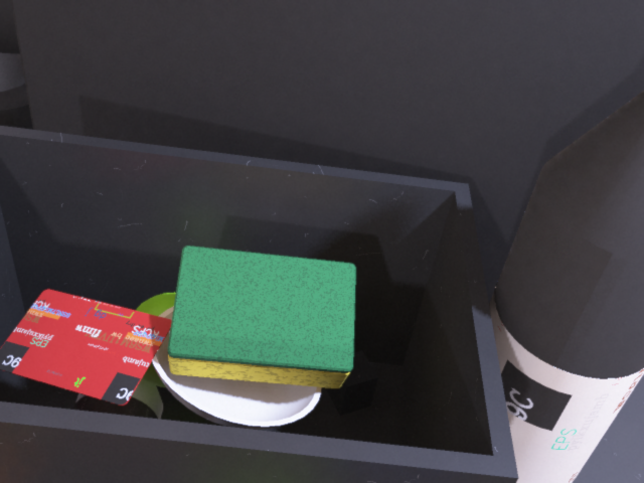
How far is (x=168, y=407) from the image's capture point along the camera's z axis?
495mm

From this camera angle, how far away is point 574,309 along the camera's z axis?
33.5 cm

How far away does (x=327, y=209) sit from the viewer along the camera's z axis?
1.479 feet

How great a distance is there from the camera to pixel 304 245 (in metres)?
0.47

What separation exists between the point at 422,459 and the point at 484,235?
0.727 feet

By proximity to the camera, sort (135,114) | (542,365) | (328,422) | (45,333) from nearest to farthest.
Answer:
(542,365) → (45,333) → (328,422) → (135,114)

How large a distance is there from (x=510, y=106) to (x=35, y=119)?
15.18 inches

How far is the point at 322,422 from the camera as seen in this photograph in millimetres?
500

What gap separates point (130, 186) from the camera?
1.465 feet

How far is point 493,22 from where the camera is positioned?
1.307 ft

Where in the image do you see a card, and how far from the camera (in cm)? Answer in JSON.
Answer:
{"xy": [84, 345], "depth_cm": 38.7}

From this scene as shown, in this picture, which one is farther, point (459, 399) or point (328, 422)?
point (328, 422)

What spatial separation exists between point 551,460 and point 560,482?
3.2 centimetres

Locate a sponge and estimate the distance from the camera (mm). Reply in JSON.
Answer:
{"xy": [263, 318], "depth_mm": 382}

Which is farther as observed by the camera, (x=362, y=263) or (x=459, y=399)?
(x=362, y=263)

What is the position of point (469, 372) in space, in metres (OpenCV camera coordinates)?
(0.072, 0.064, 0.353)

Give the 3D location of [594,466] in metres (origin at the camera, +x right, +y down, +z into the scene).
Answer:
(0.189, 0.156, 0.502)

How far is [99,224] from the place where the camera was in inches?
18.45

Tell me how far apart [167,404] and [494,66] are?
1.004 feet
